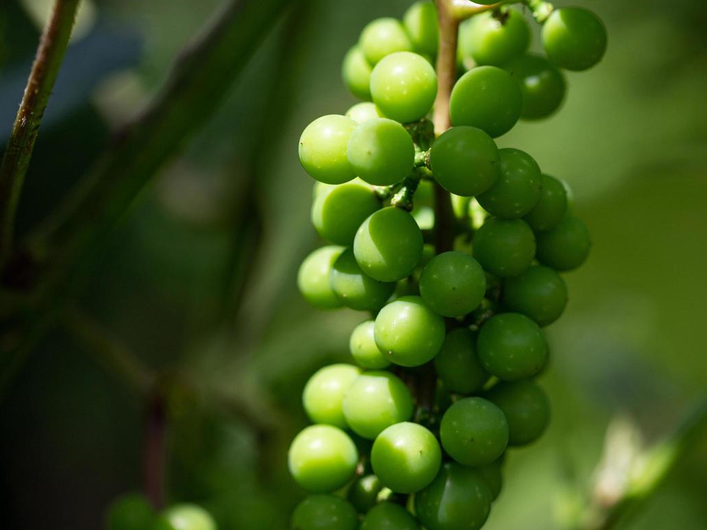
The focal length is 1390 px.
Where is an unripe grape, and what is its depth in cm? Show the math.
Pixel: (454, 503)
Endpoints: (424, 526), (481, 477)
Apparent size = √((481 - 424)² + (526 - 477)²) = 75 px
Physical size ≈ 1.2 cm
Depth = focal length · physical size / apparent size = 1390 · 1.2 / 75 = 22.2 cm
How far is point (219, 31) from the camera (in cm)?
27.2
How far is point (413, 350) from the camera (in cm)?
21.6
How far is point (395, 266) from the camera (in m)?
0.216
